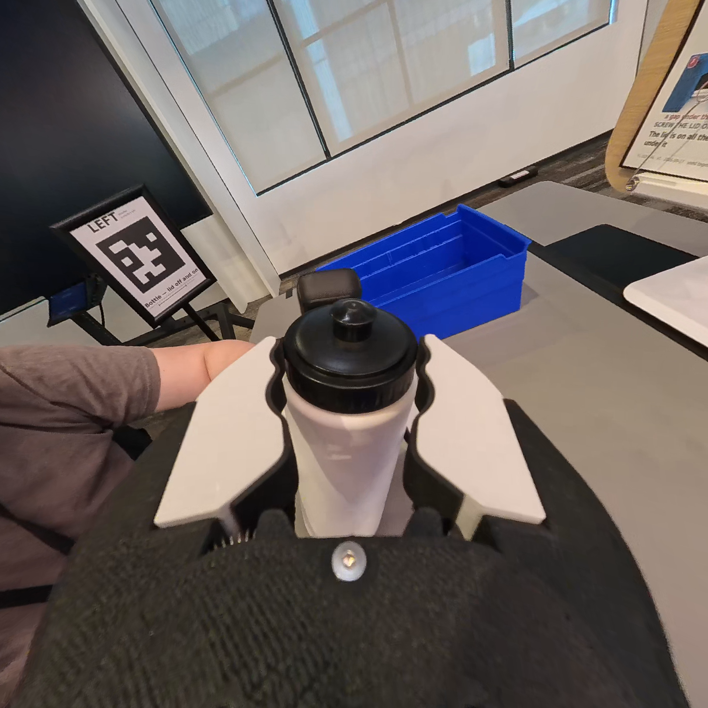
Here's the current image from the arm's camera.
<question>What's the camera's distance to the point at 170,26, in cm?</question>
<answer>Around 200.3 centimetres.</answer>
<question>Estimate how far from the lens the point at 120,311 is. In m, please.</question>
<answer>The camera is 2.824 metres from the point at 120,311.</answer>
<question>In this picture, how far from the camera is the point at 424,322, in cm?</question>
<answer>It's about 40.7 centimetres away.</answer>
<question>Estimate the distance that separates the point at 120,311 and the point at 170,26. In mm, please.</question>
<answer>2210 millimetres or so.</answer>
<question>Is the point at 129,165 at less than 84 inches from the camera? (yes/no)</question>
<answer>Yes.</answer>
